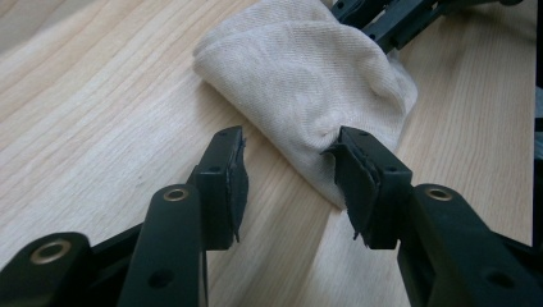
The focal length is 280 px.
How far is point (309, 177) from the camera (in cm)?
10.9
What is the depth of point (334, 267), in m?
0.101
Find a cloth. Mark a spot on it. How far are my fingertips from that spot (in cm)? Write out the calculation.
Where the fingertips would meet: pixel (296, 158), depth ~ 11.2 cm
Cloth: pixel (302, 73), depth ~ 10.2 cm
Forward = object depth - fingertip depth = 10.2 - 11.2 = -1.0 cm
Right of the fingertips ~ 0.2 cm
Down from the fingertips ~ -3.1 cm
Distance = sqrt(forward**2 + right**2 + down**2) = sqrt((-1.0)**2 + 0.2**2 + (-3.1)**2) = 3.3 cm
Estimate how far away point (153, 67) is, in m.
0.127
